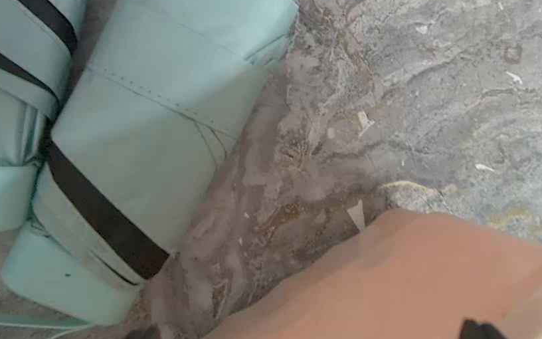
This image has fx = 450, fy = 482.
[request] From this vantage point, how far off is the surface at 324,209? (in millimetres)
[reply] 240 mm
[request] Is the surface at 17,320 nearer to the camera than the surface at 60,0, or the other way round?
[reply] the surface at 60,0
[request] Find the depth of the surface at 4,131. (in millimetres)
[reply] 177 mm
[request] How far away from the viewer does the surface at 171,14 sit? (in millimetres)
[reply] 174 mm
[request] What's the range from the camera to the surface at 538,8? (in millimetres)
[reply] 248 mm
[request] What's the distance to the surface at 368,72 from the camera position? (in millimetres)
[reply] 233 mm
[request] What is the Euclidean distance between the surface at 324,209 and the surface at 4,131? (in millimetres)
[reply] 146 mm
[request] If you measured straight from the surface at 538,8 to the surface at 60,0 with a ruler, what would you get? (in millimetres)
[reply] 257 mm
